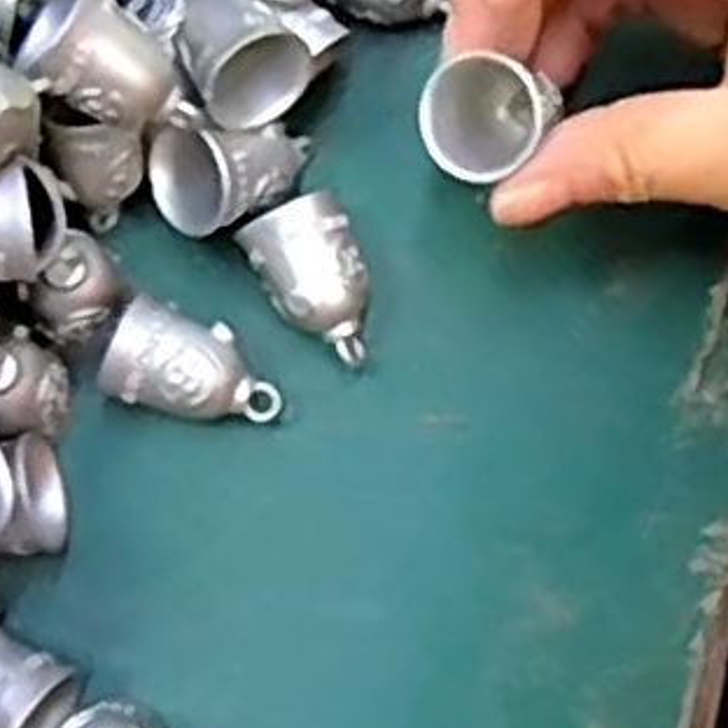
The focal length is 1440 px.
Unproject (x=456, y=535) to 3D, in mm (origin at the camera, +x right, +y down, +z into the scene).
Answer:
(20, 37, 313)

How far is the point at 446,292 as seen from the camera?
12.75 inches

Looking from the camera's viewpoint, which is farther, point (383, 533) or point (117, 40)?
point (383, 533)

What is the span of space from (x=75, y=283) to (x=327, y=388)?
0.061 m

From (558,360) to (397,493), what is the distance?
1.82 inches

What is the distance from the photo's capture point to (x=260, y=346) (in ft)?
1.048

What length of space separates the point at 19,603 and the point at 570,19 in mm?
172

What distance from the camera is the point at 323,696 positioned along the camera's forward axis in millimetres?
307

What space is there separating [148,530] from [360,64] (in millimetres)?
118

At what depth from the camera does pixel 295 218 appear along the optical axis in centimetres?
30.7

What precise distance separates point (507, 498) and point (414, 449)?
2.3 centimetres

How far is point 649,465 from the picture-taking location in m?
0.315

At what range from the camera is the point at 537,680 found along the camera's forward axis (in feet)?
1.007

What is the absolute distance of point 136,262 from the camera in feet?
1.057

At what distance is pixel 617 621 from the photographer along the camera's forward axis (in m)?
0.309

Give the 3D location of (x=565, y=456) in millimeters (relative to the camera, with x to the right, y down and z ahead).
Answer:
(44, 20, 315)

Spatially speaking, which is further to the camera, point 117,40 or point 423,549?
point 423,549

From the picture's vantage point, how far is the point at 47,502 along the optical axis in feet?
1.013

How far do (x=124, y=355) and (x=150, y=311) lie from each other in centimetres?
1.2

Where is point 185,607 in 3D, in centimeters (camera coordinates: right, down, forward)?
(-3.8, 5.2, 31.0)
